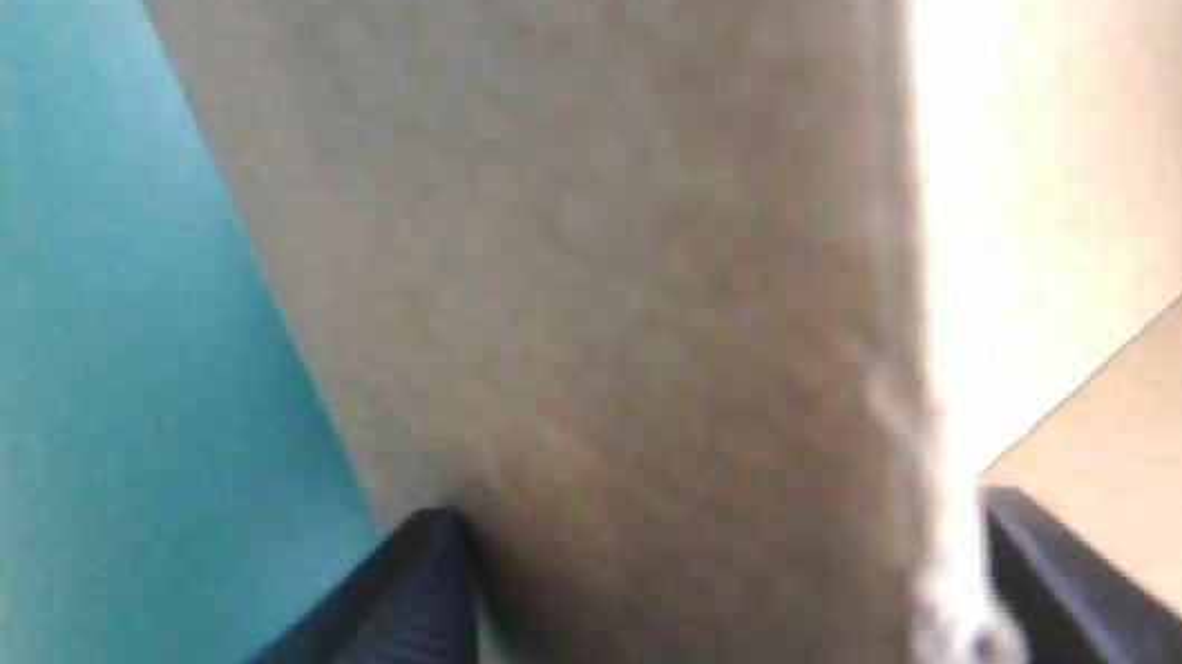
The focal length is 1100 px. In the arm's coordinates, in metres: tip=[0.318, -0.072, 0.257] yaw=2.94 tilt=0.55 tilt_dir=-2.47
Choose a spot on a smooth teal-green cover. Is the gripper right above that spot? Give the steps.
Smooth teal-green cover: at (182, 501)
Spot straight below the gripper: (721, 579)
Offset right in the picture ≈ -0.064 m
Offset up in the picture ≈ -0.009 m (measured in the arm's xy plane; from this camera angle, the point appears above the landing spot)
Picture right, in the arm's axes = (cos(yaw), sin(yaw)) = (cos(2.94), sin(2.94)) = (-0.980, 0.200)
Picture up, in the arm's axes = (-sin(yaw), cos(yaw)) = (-0.200, -0.980)
Move = offset right × picture right + offset up × picture up = -0.064 × (-0.980, 0.200) + (-0.009) × (-0.200, -0.980) = (0.065, -0.004) m
Target = tip + move = (0.318, -0.072) + (0.065, -0.004) = (0.383, -0.076) m
Length of the move = √(0.065² + (-0.004)²) = 0.065 m
Lined up (within 0.02 m)? 0.065 ≥ 0.02, so no
